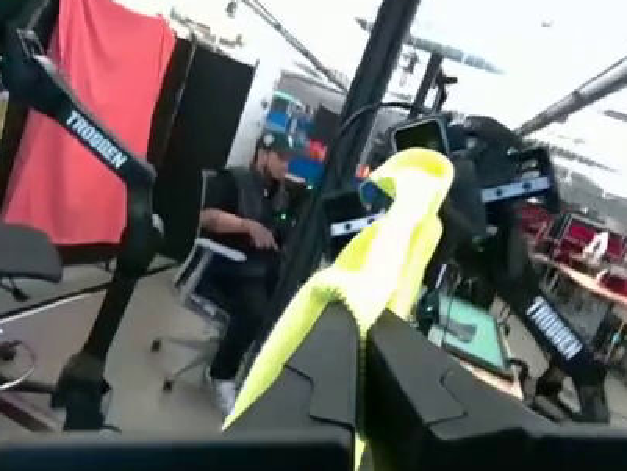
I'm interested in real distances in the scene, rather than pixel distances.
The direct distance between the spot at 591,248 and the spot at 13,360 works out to 177.8 in.
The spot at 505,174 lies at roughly 16.2 in from the camera.
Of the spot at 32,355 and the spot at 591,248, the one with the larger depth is the spot at 591,248.
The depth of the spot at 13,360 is 86.3 in.
